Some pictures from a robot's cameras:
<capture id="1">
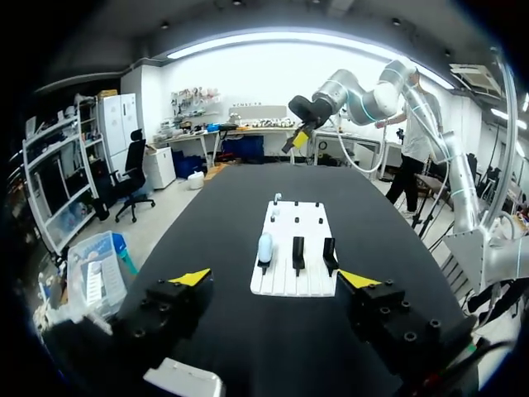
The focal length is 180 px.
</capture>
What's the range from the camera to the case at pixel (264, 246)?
1.0 feet

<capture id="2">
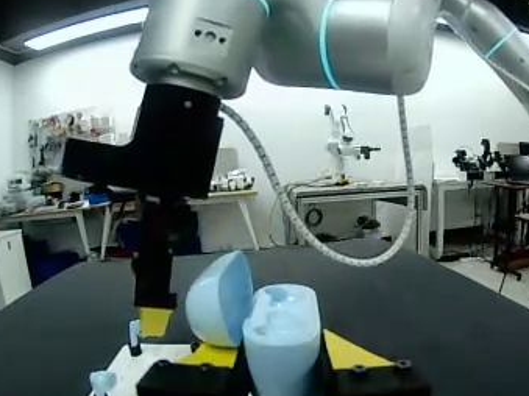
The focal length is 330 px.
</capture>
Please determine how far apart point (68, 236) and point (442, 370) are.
11.3 feet

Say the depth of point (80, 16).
8.0 feet

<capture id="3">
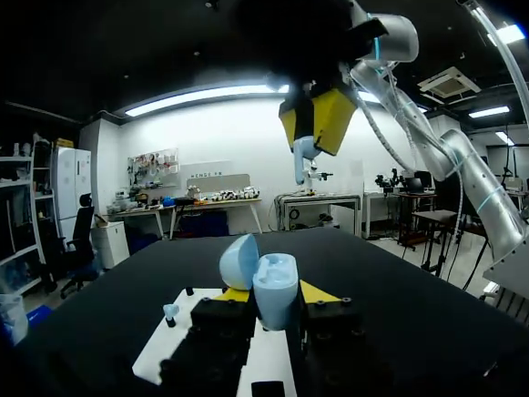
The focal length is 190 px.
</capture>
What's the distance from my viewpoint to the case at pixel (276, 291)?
0.3 feet

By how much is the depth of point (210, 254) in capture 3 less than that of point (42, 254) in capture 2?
7.4 feet

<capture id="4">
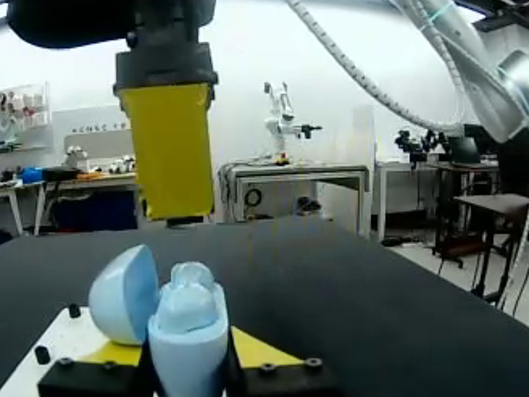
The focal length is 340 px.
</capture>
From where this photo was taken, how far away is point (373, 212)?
10.4 feet

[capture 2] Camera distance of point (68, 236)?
9.5 feet

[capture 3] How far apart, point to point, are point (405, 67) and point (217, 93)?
11.6 feet

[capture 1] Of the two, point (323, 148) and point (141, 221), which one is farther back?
point (323, 148)

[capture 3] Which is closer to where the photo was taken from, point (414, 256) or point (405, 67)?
point (414, 256)

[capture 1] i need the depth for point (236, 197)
1.9 feet

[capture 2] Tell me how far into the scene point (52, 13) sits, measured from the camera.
8.1 feet

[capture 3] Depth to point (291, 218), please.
8.7 feet

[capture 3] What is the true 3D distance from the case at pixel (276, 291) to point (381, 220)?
12.1 feet

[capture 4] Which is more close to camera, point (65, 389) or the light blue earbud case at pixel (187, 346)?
point (65, 389)

